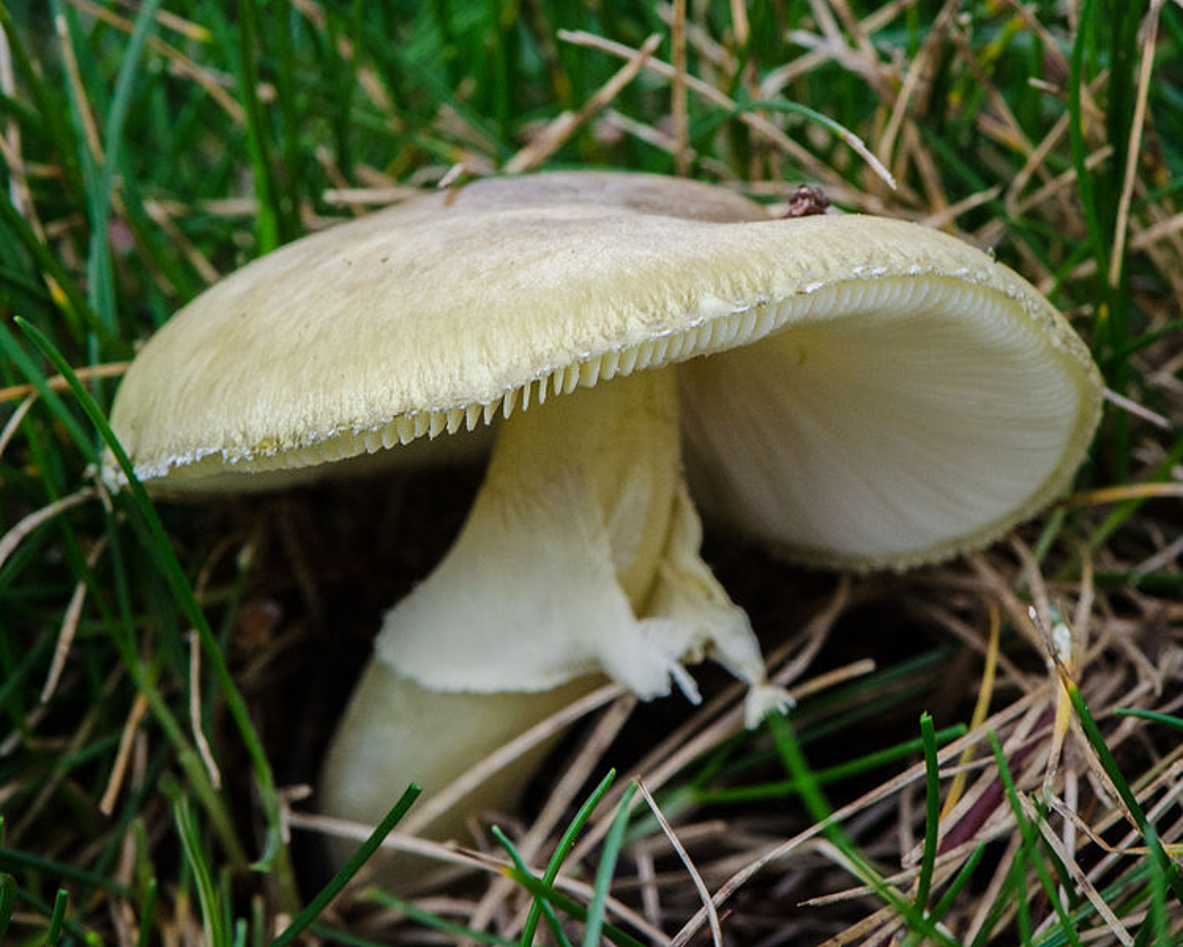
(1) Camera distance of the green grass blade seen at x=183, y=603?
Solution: approximately 6.5 inches
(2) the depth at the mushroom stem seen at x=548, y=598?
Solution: approximately 7.0 inches
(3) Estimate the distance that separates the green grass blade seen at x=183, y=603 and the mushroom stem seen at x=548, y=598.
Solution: approximately 1.5 inches
